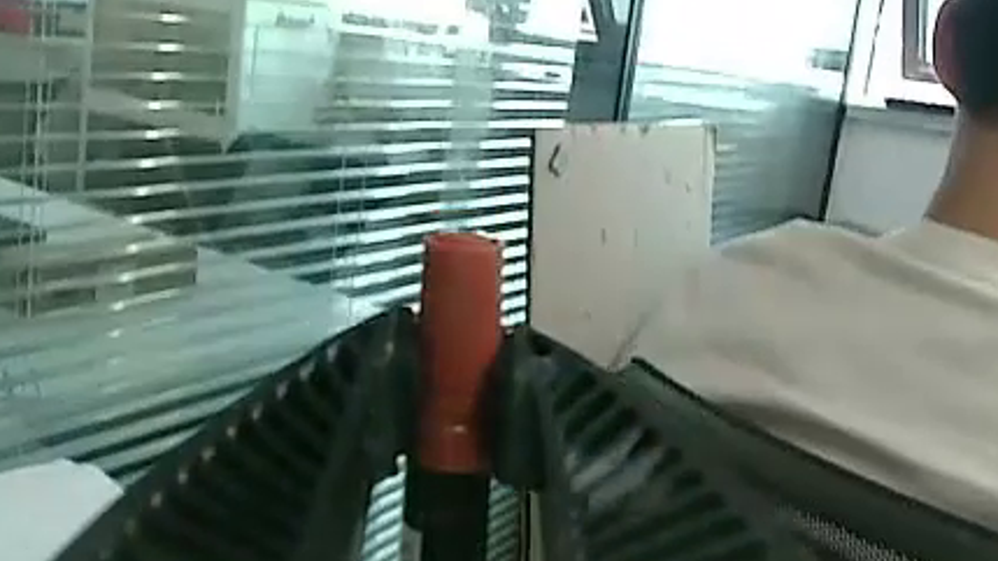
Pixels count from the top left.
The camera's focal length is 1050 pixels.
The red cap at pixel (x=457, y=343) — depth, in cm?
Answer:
13.0 cm.
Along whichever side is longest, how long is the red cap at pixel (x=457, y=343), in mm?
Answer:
30 mm.
